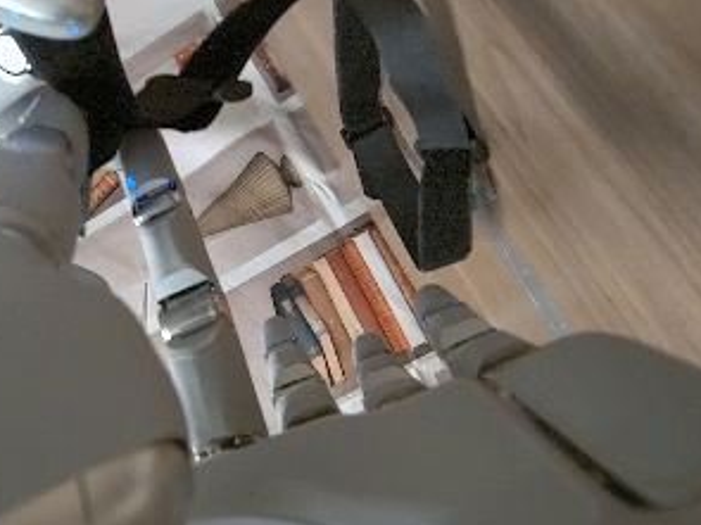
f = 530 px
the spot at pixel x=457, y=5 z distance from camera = 23.2 cm
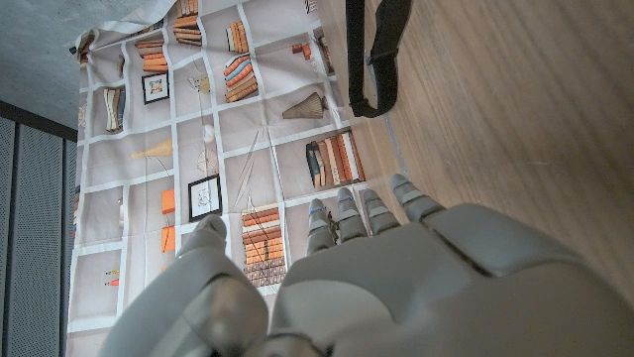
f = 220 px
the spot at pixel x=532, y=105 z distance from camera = 11.5 cm
